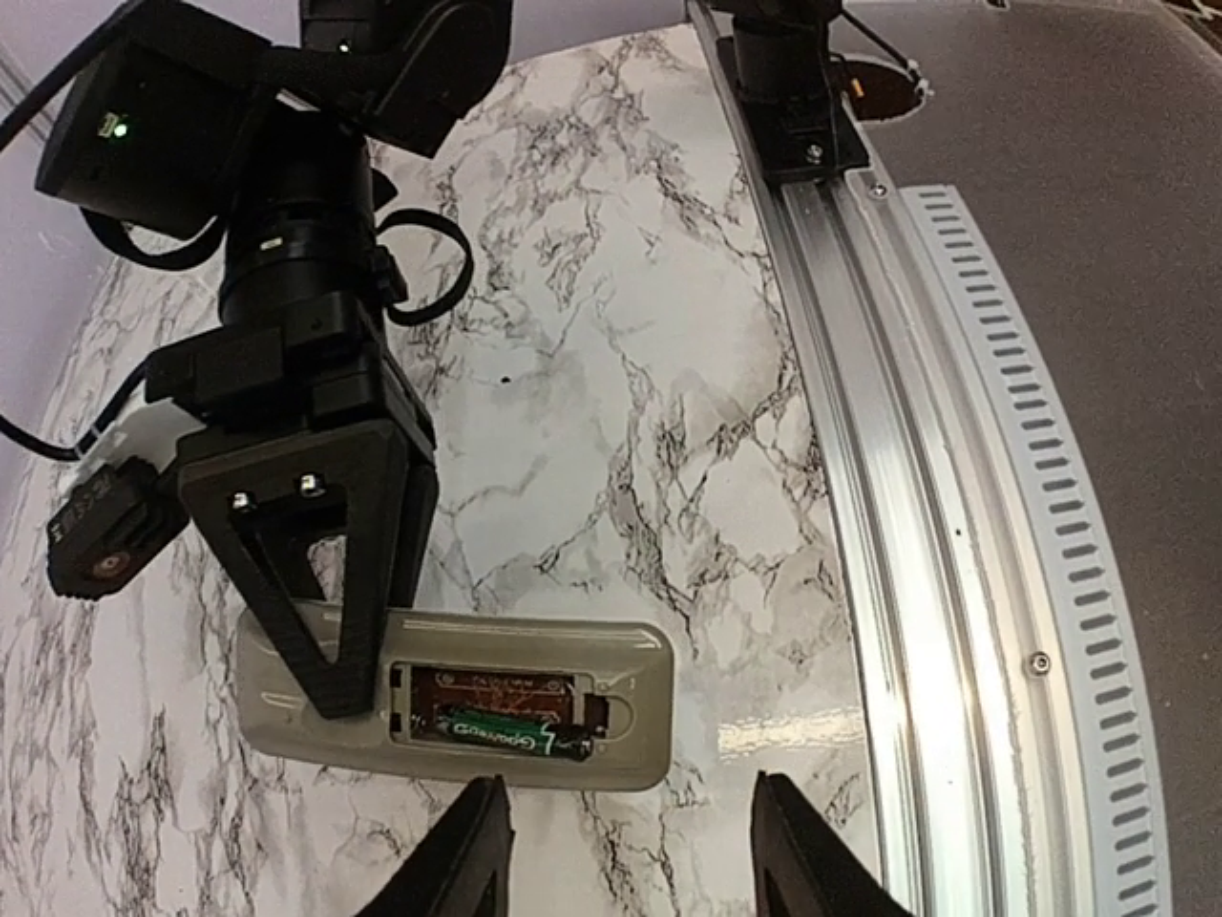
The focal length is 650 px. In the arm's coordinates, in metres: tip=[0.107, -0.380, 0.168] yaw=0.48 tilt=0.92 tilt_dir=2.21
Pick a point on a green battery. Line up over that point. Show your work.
Green battery: pixel (478, 726)
Where the gripper would land: (720, 790)
Error right in the picture ≈ -0.054 m
Error up in the picture ≈ 0.019 m
Picture right, in the arm's axes = (cos(yaw), sin(yaw)) = (cos(0.48), sin(0.48)) = (0.887, 0.462)
Picture up, in the arm's axes = (-sin(yaw), cos(yaw)) = (-0.462, 0.887)
Move = error right × picture right + error up × picture up = -0.054 × (0.887, 0.462) + 0.019 × (-0.462, 0.887) = (-0.057, -0.008) m
Target = tip + move = (0.107, -0.380) + (-0.057, -0.008) = (0.050, -0.388) m
Length of the move = √((-0.057)² + (-0.008)²) = 0.058 m
Already lined up (within 0.02 m)? 0.058 ≥ 0.02, so no
